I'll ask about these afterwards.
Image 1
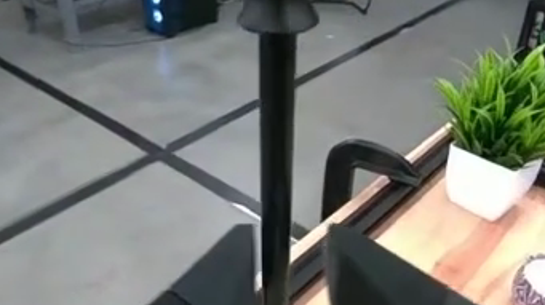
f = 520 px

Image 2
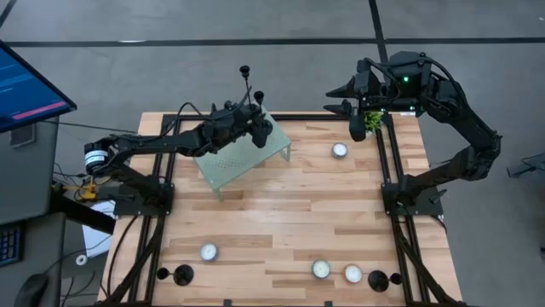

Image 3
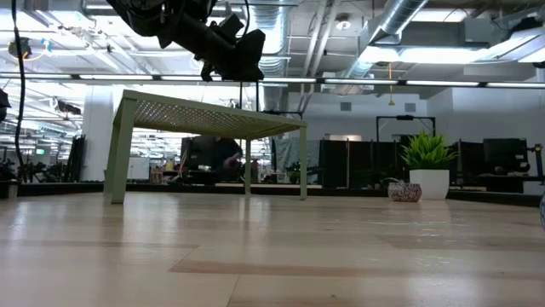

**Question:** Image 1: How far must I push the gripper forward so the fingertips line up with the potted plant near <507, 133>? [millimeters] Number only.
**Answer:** 343

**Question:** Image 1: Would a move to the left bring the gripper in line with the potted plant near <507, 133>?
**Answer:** nope

